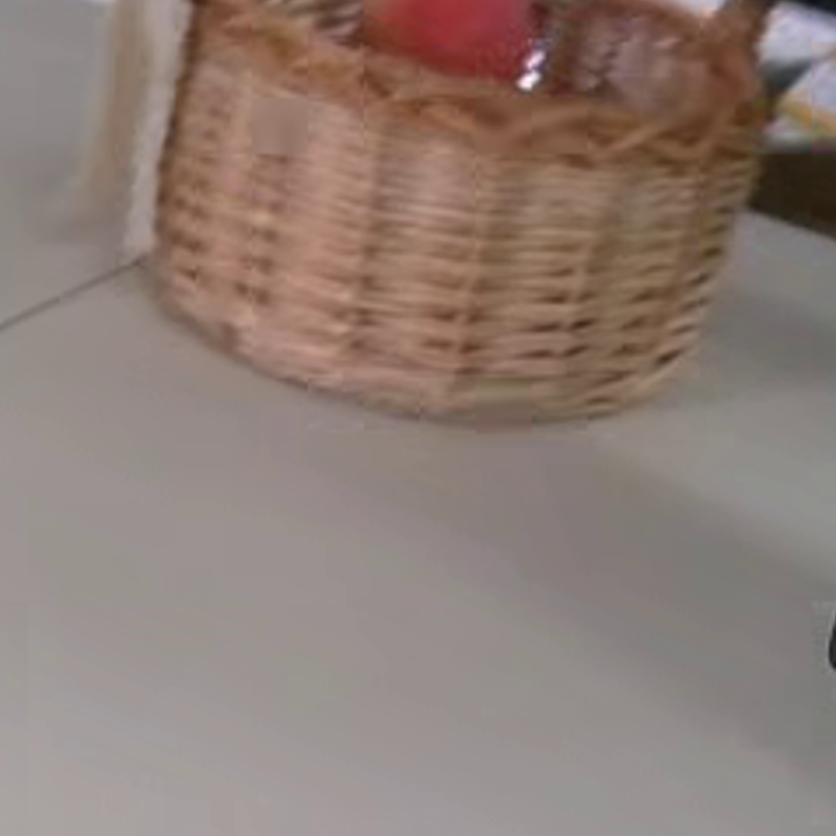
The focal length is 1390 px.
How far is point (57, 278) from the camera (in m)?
0.462
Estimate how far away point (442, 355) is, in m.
0.414
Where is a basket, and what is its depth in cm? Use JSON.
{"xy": [449, 197], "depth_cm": 39.1}
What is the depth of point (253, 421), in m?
0.400
